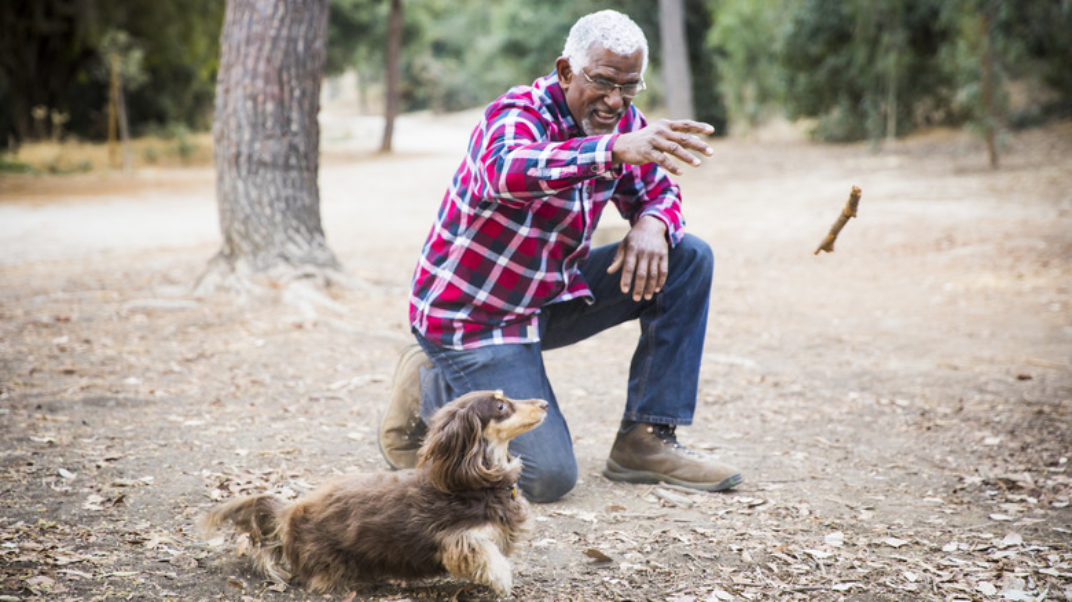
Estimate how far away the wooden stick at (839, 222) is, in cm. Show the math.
Edges: (858, 186), (818, 254)
Actual span ≈ 32.6 cm
Span in the image = √((858 - 818)² + (254 - 186)²) = 79 px
Focal length ≈ 860 px
Distance = focal length × actual span / span in the image = 860 × 32.6 / 79 = 354.9 cm
